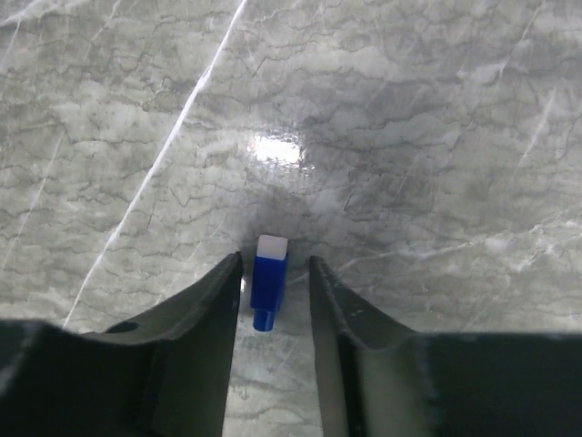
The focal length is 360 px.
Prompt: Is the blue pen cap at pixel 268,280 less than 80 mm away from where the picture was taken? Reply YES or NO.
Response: NO

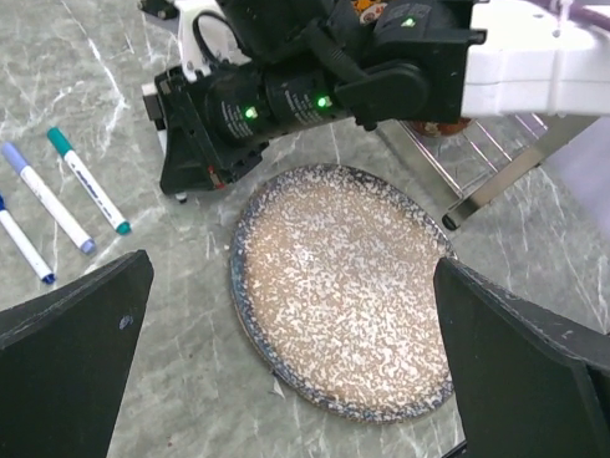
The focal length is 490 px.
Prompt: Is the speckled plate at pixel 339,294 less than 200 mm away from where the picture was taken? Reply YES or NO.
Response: NO

